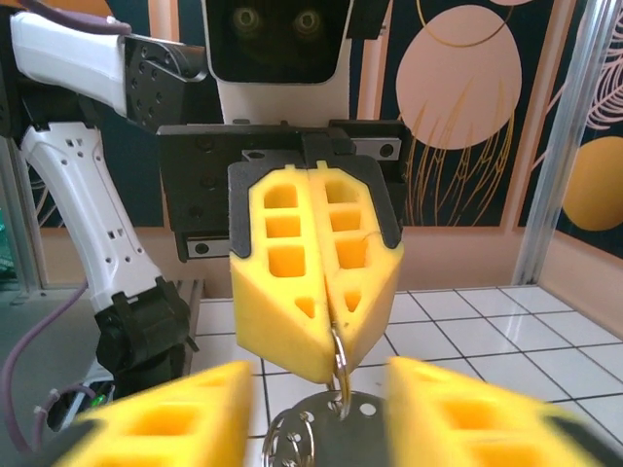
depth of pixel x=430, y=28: 67.2 cm
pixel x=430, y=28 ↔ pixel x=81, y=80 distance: 58.8 cm
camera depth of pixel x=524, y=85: 74.0 cm
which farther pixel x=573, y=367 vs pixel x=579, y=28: pixel x=579, y=28
